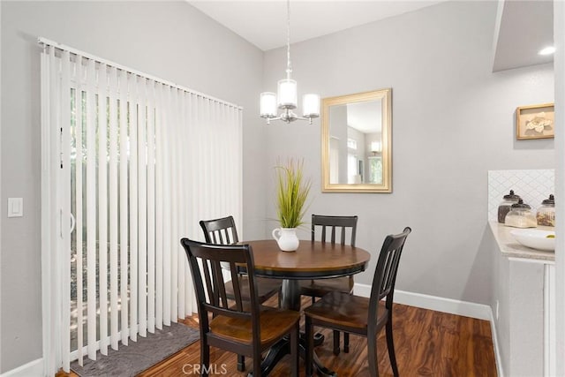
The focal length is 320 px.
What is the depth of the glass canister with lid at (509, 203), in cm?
265.2
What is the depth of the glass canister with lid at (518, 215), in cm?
232.4
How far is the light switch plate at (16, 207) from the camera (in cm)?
192.7
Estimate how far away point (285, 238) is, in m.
2.234
